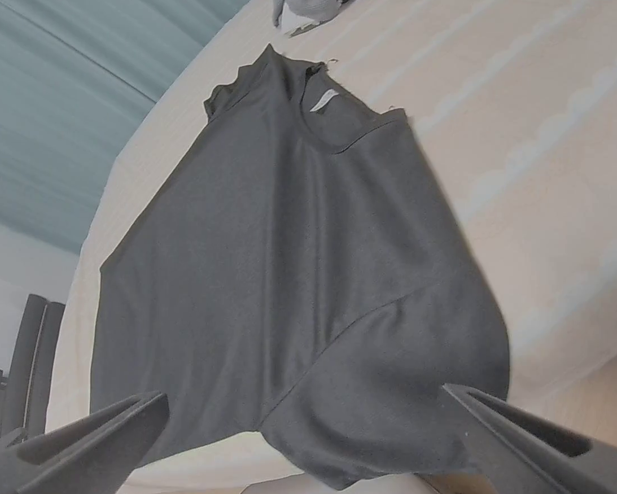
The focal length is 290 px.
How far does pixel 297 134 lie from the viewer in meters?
0.290

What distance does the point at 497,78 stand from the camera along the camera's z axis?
6.93 inches

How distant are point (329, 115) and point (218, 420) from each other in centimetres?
29.6

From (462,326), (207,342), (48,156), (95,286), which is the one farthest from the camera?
(48,156)

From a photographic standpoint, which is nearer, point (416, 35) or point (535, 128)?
point (535, 128)

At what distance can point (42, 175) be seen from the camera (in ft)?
5.087

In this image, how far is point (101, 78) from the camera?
1268mm

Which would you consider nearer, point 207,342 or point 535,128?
point 535,128

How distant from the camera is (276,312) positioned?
0.708ft

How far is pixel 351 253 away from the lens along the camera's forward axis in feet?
0.644

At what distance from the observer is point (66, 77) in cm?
118.4

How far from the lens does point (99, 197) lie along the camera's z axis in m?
1.846

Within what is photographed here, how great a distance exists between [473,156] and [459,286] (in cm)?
8.7

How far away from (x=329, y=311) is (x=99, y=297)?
1.914 feet

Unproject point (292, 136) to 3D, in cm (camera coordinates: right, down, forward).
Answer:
(-1.6, -11.4, 29.2)

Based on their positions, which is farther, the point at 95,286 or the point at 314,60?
the point at 95,286

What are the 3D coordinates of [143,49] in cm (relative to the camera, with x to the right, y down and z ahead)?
(-87.1, -105.4, 123.9)

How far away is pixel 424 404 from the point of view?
141 mm

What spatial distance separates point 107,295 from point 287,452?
0.509m

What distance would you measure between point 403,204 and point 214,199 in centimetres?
24.8

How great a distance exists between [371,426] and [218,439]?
138 millimetres

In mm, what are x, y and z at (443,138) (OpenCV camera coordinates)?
(96, -76, 189)

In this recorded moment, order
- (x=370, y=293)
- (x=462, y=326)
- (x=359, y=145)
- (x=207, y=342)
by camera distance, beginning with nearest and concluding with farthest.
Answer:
(x=462, y=326), (x=370, y=293), (x=359, y=145), (x=207, y=342)
